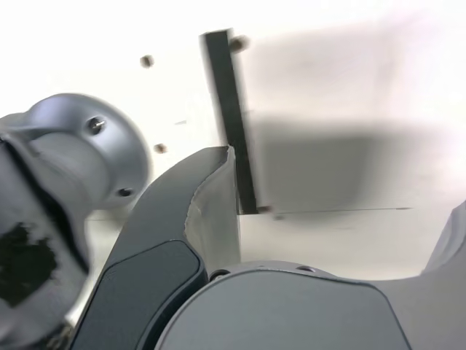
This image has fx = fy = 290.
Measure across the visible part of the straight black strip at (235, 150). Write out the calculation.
Actual span ≈ 14.8 cm
Edges: (215, 32), (247, 214)
Apparent span = sqrt((247 - 215)^2 + (214 - 32)^2) = 185 px
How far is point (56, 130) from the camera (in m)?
0.21
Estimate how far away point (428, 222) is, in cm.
23.6
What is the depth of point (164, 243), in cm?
7.4
